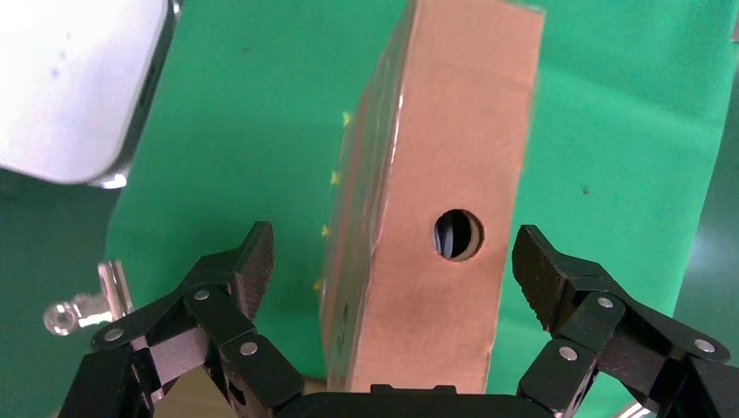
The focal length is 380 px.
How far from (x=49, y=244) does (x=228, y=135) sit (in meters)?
0.205

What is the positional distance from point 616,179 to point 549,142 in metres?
0.086

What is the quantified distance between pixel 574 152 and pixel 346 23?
0.277m

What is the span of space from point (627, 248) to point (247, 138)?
1.377 ft

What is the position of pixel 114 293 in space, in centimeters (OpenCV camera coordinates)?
(-23.1, 7.3, 33.9)

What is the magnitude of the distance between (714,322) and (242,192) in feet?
1.758

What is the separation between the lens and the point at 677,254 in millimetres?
417

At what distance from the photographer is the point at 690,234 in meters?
0.418

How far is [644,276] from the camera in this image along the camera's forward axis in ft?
1.357

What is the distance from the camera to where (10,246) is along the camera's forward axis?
1.203 ft

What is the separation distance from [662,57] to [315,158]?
1.312 feet

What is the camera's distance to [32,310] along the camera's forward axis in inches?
14.47

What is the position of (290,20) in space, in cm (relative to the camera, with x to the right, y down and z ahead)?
(-8.2, -19.5, 38.1)

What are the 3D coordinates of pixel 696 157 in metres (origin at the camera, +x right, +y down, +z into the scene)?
(0.362, -0.062, 0.420)

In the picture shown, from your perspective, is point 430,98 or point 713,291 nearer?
point 430,98

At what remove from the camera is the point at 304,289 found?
15.02 inches

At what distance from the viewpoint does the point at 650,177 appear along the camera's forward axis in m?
0.416

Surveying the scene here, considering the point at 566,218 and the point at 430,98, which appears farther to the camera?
the point at 566,218

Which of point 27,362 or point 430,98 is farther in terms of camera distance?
point 27,362

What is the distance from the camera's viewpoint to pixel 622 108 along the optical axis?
0.414m

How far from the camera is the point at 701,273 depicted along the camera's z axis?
1.387ft
